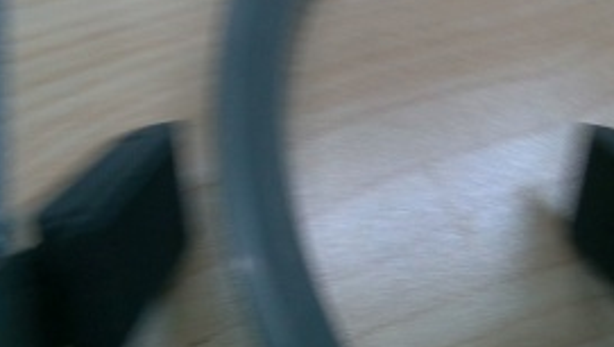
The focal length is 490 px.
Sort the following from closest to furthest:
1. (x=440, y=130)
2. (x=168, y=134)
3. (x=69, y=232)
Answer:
1. (x=69, y=232)
2. (x=168, y=134)
3. (x=440, y=130)

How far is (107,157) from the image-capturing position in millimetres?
83

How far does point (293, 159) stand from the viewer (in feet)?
0.359

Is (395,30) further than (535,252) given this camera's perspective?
Yes

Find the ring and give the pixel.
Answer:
[250, 202]

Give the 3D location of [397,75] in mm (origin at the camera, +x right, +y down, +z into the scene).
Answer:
(22, -23, 116)

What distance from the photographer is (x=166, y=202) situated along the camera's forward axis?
0.281ft

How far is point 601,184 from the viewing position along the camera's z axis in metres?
0.080

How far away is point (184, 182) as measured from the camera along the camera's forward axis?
93 mm

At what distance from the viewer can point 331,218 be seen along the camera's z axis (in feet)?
0.341

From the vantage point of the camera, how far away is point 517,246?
0.099m

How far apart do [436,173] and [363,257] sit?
2.5 centimetres

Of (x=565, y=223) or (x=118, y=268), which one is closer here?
(x=118, y=268)

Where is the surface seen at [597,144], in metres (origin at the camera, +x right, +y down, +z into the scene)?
(0.050, -0.005, 0.080)

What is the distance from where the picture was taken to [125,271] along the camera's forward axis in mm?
73

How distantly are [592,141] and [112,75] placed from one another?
105mm

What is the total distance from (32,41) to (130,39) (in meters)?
0.024

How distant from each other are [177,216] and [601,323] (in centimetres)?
8.4
